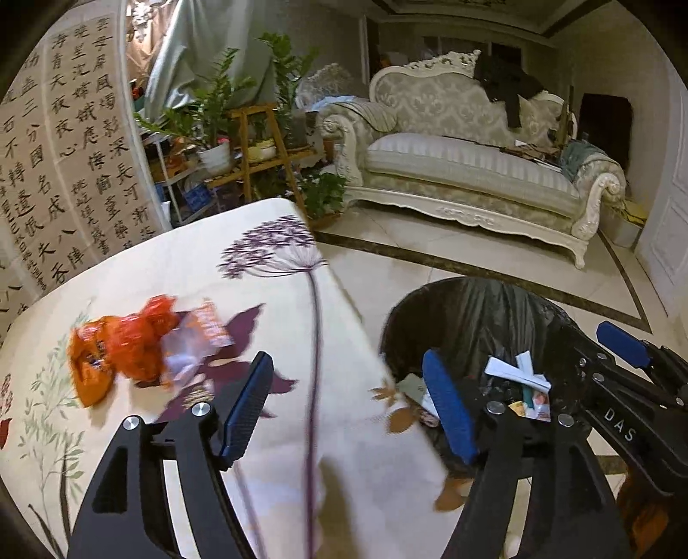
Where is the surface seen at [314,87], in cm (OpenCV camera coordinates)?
(-37.0, -231.6, 236.3)

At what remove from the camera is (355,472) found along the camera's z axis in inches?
4.63

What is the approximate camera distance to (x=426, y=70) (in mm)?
1432

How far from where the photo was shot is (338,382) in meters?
0.161

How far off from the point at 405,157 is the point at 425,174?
0.462 ft

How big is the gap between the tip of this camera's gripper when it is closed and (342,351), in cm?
4.8

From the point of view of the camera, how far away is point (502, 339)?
315 mm

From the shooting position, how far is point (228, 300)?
222 mm

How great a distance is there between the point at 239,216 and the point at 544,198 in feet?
4.642

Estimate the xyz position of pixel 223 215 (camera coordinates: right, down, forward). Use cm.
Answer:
(-18.9, -11.2, 36.0)

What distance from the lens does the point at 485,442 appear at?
0.199 feet

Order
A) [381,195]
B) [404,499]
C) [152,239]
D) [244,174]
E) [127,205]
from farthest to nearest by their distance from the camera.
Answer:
[381,195]
[244,174]
[127,205]
[152,239]
[404,499]

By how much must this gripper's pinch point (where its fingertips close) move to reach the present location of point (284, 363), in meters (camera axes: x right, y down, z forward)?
(-0.043, 0.016, 0.043)

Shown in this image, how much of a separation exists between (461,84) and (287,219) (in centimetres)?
192.5

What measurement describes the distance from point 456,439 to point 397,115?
209.3cm

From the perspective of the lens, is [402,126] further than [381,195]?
Yes

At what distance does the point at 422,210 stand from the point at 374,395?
4.795ft

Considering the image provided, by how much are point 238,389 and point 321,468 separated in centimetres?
7.5

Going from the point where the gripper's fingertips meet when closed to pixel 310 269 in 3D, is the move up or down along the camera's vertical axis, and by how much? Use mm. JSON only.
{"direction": "up", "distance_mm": 53}

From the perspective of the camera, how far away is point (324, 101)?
220.0 centimetres

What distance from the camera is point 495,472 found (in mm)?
47

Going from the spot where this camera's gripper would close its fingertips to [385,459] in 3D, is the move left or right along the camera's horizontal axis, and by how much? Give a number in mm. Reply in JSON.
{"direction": "right", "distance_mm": 21}

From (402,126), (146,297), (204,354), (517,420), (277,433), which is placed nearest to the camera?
(517,420)

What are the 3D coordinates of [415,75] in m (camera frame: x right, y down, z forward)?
(0.513, -1.612, 1.465)

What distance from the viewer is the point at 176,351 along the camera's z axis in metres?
0.166

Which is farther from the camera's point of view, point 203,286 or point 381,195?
point 381,195

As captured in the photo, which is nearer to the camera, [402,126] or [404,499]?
[404,499]
